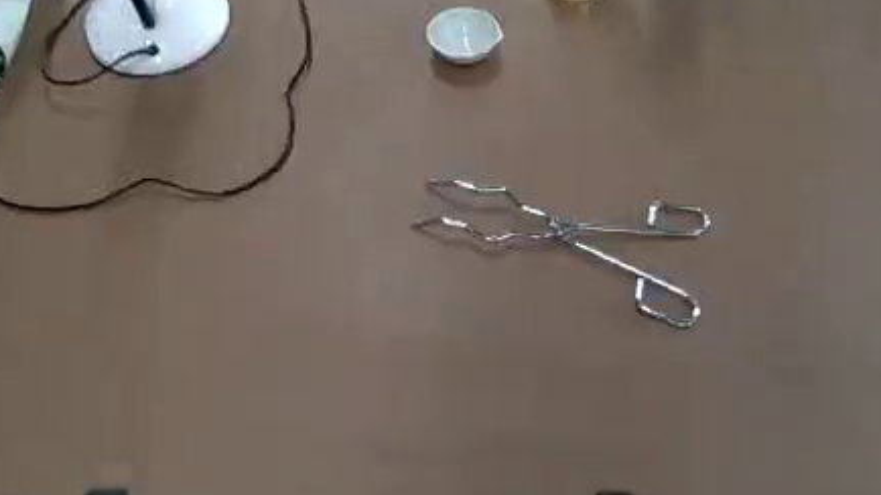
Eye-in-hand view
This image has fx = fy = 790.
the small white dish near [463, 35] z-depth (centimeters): 71.9
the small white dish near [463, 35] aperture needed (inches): 2.7
